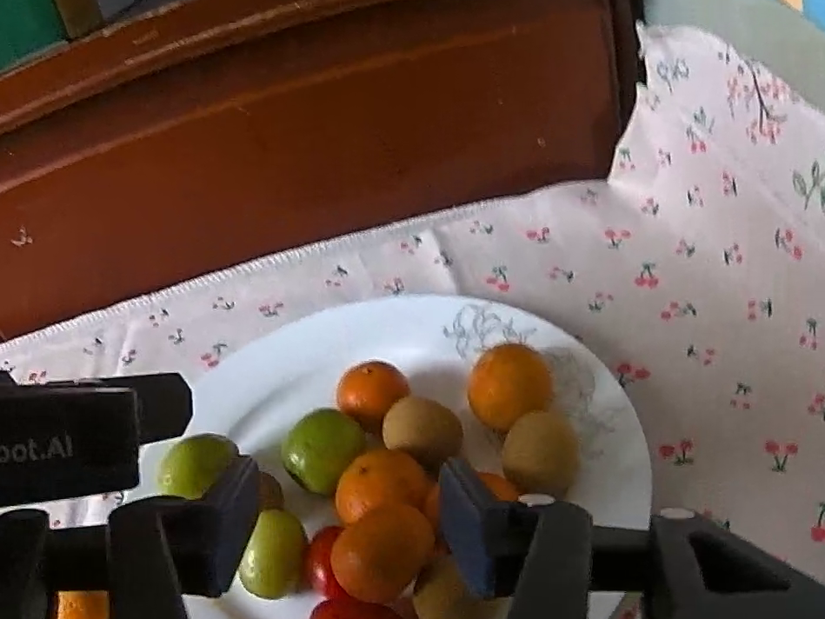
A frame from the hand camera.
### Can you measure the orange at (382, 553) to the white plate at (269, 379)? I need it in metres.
About 0.134 m.

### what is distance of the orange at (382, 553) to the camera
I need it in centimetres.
About 17.9 cm.

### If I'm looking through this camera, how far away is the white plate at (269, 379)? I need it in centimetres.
About 29.8 cm.

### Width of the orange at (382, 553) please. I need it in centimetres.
About 3.3 cm.

